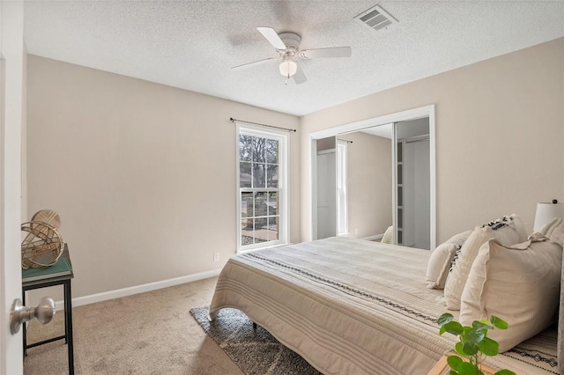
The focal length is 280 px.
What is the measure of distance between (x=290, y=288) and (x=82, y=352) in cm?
166

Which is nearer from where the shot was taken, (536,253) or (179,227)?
(536,253)

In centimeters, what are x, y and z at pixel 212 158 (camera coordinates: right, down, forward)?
(-97, -41, 391)

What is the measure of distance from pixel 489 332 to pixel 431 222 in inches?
91.5

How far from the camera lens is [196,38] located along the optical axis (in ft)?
7.89

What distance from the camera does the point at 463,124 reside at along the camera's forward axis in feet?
9.92

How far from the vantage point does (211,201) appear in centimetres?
389

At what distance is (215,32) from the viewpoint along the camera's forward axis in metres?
2.31

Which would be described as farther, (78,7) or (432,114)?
(432,114)

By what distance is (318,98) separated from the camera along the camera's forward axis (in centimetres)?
404

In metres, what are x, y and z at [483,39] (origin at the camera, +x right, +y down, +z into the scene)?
(1.77, -1.30, 2.46)

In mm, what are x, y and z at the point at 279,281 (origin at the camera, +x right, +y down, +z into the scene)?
(-15, 660, 1970)

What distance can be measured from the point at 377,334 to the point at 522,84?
109 inches

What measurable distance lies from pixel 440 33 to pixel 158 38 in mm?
2402

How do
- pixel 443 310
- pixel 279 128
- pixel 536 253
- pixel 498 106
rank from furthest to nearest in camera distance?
pixel 279 128, pixel 498 106, pixel 443 310, pixel 536 253

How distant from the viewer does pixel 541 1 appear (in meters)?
1.96

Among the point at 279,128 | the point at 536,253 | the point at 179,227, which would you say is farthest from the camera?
the point at 279,128

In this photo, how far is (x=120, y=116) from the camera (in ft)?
10.5

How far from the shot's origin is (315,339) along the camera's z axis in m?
1.63

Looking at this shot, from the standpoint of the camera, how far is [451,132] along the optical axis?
3.11 metres

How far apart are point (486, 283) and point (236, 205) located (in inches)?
132

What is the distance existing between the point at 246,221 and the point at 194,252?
93 centimetres
